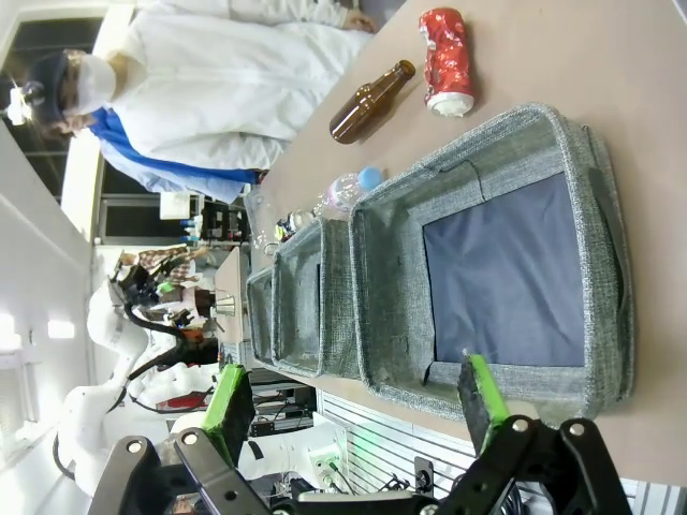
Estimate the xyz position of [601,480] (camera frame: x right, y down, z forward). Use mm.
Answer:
(62, 52, 68)

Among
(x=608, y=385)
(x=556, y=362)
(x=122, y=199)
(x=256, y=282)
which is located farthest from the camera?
(x=122, y=199)

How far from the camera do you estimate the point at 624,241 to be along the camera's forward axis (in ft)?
0.748

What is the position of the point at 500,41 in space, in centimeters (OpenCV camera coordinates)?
(16.3, -23.4, 33.4)

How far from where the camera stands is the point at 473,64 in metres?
0.373

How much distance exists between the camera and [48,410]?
2.673 m

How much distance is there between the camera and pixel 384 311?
18.22 inches

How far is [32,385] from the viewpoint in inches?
93.83

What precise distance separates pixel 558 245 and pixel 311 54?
2.599ft

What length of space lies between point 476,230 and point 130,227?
19.497 feet

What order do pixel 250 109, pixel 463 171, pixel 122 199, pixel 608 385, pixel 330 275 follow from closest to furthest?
1. pixel 608 385
2. pixel 463 171
3. pixel 330 275
4. pixel 250 109
5. pixel 122 199

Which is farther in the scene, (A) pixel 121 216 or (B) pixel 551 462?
(A) pixel 121 216

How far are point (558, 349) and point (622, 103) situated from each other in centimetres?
20.7

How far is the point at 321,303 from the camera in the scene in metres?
0.486

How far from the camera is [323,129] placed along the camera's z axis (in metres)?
0.770

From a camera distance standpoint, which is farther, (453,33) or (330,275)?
(330,275)

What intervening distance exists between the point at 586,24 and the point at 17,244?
371.9 centimetres

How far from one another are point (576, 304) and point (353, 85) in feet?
1.756

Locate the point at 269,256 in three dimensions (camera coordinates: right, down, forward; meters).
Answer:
(-0.218, -0.025, 1.125)

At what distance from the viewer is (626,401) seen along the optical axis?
0.752 ft

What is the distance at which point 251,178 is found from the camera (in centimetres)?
143.4

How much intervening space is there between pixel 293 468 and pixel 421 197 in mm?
855

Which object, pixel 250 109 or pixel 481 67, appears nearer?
pixel 481 67
